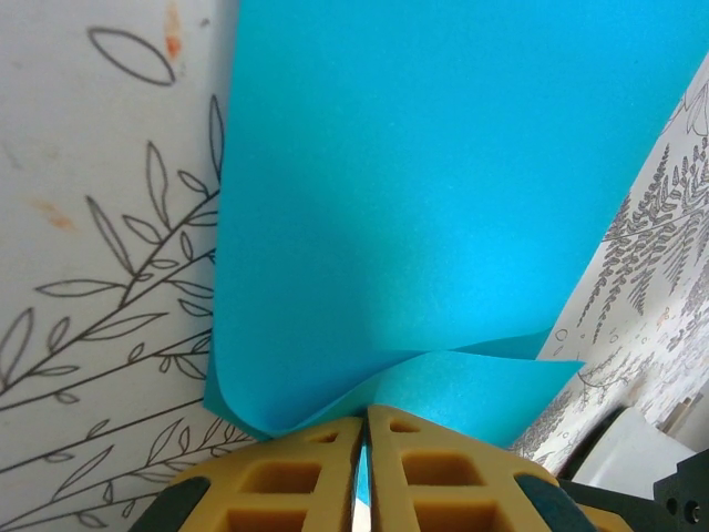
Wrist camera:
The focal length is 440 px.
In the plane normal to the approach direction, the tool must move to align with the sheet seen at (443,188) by fifteen millimetres right and fifty-one millimetres up.
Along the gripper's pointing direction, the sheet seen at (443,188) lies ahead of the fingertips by six millimetres.
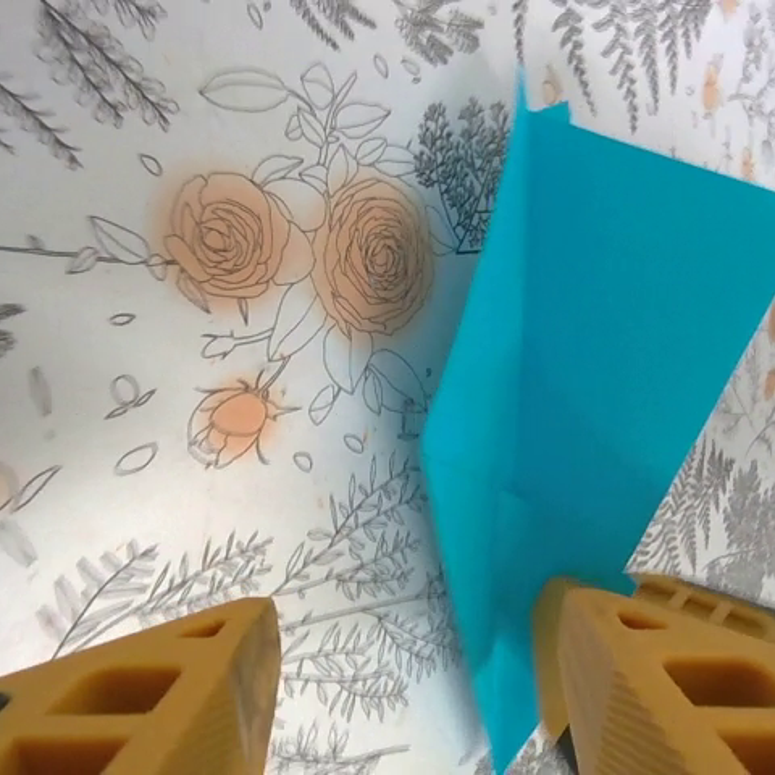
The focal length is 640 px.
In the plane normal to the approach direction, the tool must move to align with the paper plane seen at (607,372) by forty-seven millimetres right and eight millimetres up.
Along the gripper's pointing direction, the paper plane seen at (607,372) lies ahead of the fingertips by seventy-four millimetres.
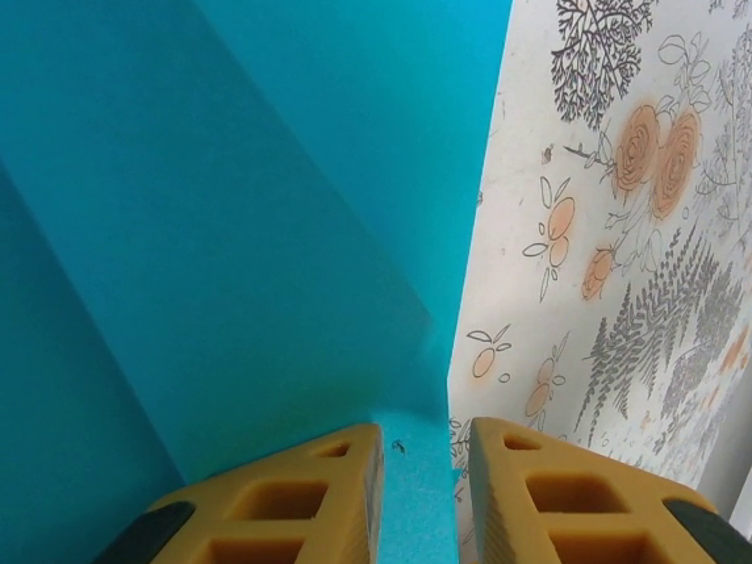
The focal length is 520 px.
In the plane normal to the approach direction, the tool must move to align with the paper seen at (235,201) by twenty-five millimetres left and forty-nine millimetres up.
